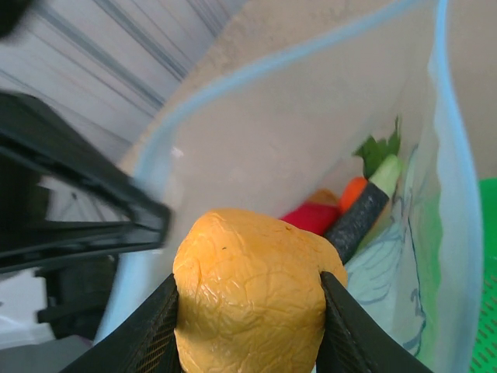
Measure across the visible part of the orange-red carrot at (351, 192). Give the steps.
Real span: about 3.5 cm
Opposite edges: (340, 209), (362, 177)
Span in the image = sqrt((362 - 340)^2 + (209 - 177)^2) = 39 px
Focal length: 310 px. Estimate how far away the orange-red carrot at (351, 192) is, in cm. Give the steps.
Depth = focal length * real span / span in the image = 310 * 3.5 / 39 = 27.8 cm
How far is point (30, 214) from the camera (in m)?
0.13
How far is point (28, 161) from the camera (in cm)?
10.6
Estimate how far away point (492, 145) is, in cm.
29.6
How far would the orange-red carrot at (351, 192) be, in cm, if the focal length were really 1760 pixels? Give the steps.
Depth = focal length * real span / span in the image = 1760 * 3.5 / 39 = 157.9 cm
